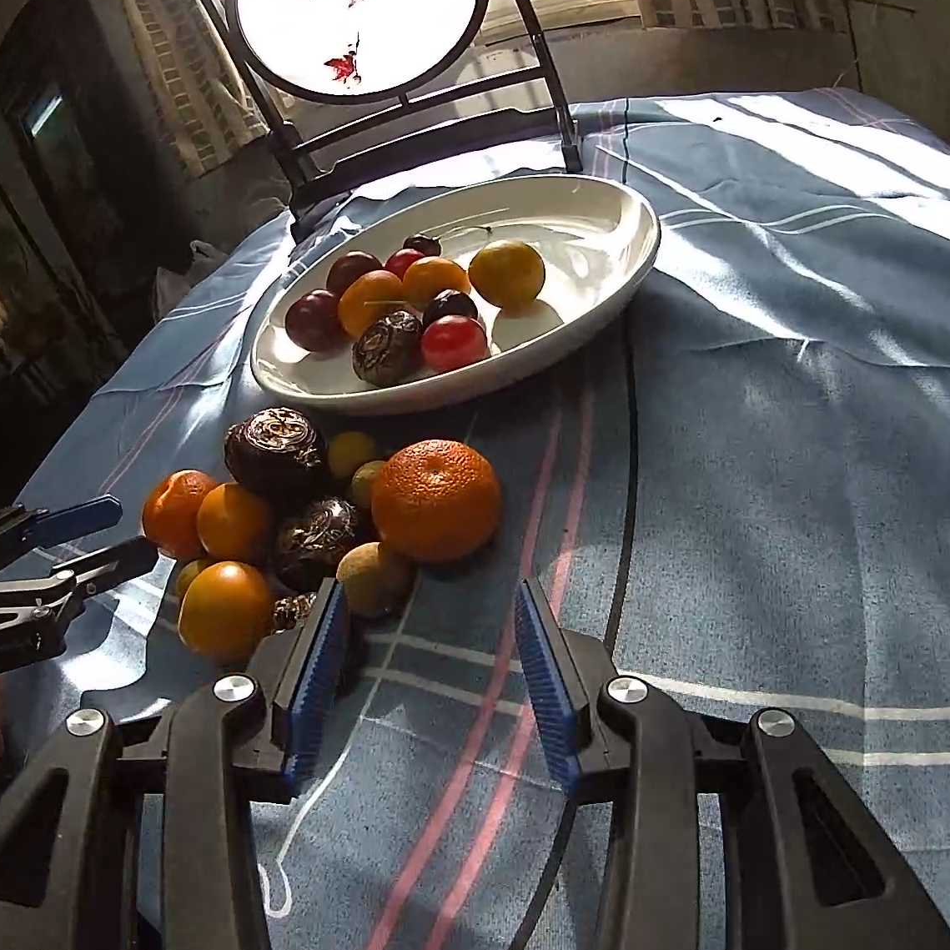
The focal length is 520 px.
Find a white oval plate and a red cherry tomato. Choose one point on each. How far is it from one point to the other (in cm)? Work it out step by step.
White oval plate: at (594, 231), depth ≈ 29.7 cm
Red cherry tomato: at (454, 340), depth ≈ 23.1 cm
Gap across the image ≈ 13.3 cm
Depth gap = 29.7 - 23.1 = 6.6 cm
Total distance = sqrt(gap across the image^2 + depth gap^2) = sqrt(13.3^2 + 6.6^2) = 14.8 cm
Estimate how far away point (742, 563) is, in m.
0.134
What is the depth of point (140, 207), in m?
1.378
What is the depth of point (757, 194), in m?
0.288
